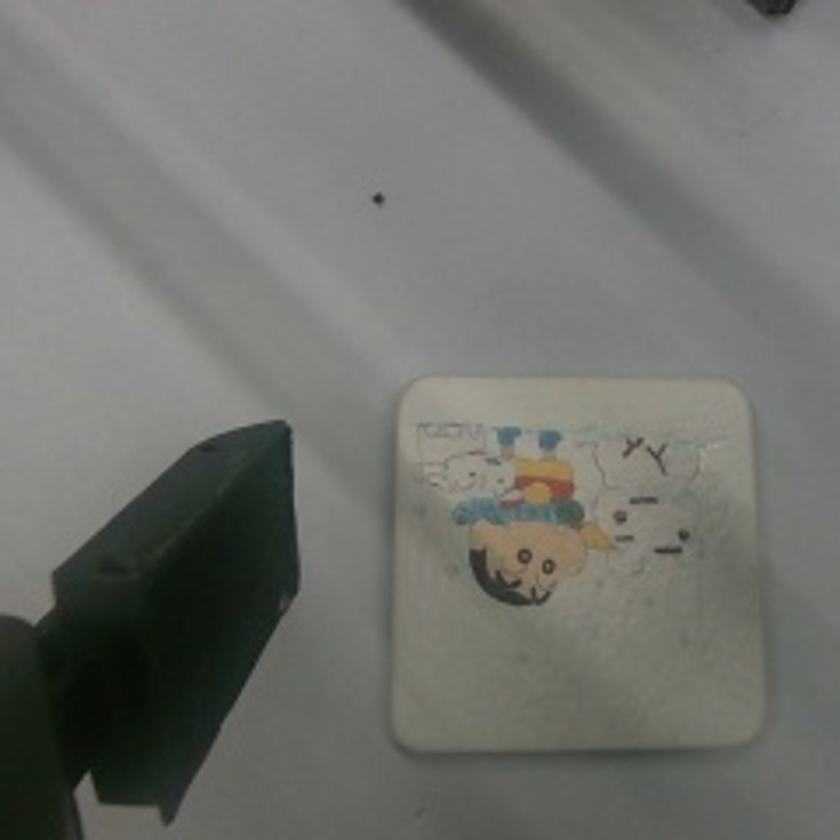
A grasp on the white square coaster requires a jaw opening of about 2in.
